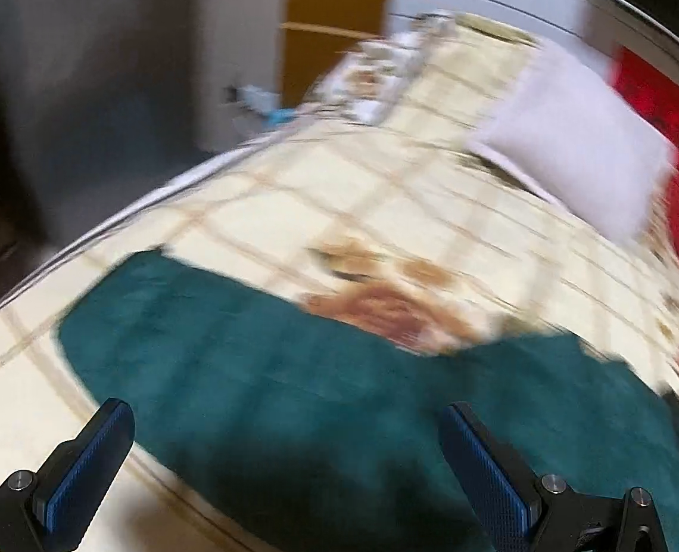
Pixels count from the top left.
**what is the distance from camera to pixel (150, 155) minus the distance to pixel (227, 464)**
34.3 inches.

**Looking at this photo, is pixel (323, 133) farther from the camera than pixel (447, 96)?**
no

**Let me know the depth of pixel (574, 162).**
It's roughly 21.0 inches from the lens.

